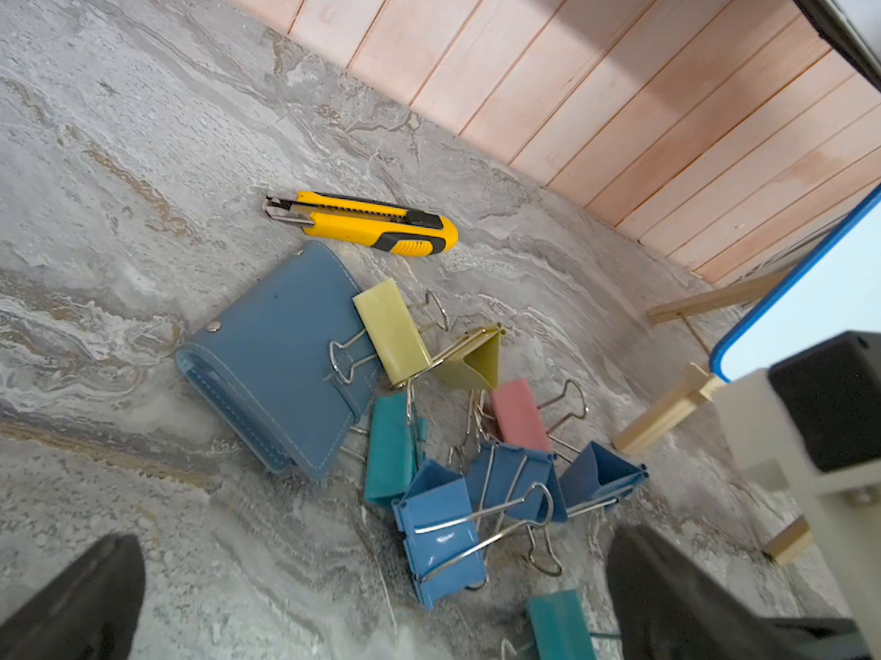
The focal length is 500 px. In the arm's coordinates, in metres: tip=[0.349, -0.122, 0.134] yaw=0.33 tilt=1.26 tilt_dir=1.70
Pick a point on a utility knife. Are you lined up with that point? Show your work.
Utility knife: at (364, 222)
Where the gripper would land if lowered vertically: (188, 633)
Offset right in the image ≈ 0.055 m
Offset up in the image ≈ 0.204 m
Image right, in the arm's axes = (cos(yaw), sin(yaw)) = (cos(0.33), sin(0.33)) = (0.946, 0.324)
Image up, in the arm's axes = (-sin(yaw), cos(yaw)) = (-0.324, 0.946)
Move = offset right × image right + offset up × image up = 0.055 × (0.946, 0.324) + 0.204 × (-0.324, 0.946) = (-0.014, 0.211) m
New position = tip + move = (0.349, -0.122) + (-0.014, 0.211) = (0.335, 0.089) m
Distance to move = √((-0.014)² + 0.211²) = 0.211 m
Lined up (within 0.02 m)? 0.211 ≥ 0.02, so no
